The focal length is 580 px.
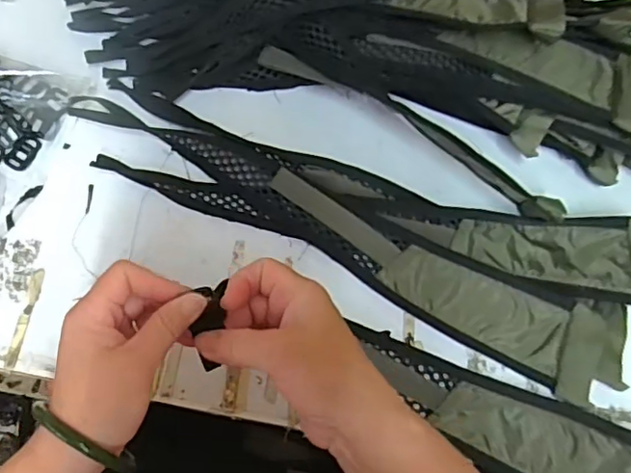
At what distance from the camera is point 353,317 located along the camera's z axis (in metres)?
0.504

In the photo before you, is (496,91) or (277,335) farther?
(496,91)

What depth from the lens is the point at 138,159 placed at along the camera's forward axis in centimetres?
51.0

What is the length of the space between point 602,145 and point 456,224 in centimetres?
15.5

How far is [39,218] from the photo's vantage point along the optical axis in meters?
0.479

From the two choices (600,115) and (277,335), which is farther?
(600,115)

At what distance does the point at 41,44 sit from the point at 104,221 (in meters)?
0.203

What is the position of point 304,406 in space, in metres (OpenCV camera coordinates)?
(-0.008, 0.093, 0.326)

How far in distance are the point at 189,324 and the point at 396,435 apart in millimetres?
129

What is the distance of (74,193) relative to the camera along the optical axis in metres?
0.492

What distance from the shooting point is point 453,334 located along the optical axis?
1.690ft

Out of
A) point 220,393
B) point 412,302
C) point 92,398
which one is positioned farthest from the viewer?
point 412,302

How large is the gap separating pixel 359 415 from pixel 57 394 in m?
0.168

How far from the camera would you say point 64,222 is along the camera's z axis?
483mm

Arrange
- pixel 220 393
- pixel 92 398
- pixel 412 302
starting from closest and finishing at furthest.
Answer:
pixel 92 398
pixel 220 393
pixel 412 302

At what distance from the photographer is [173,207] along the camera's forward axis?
1.667ft

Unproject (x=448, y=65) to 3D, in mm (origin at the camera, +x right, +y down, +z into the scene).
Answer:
(115, -156, 550)

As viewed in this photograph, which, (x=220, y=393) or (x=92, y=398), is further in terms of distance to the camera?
(x=220, y=393)

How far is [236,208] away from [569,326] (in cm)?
28.7

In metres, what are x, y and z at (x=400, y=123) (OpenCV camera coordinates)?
(0.077, -0.109, 0.577)

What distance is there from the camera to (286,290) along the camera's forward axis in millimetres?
360

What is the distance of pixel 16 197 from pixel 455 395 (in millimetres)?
407

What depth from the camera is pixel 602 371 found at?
0.512 metres
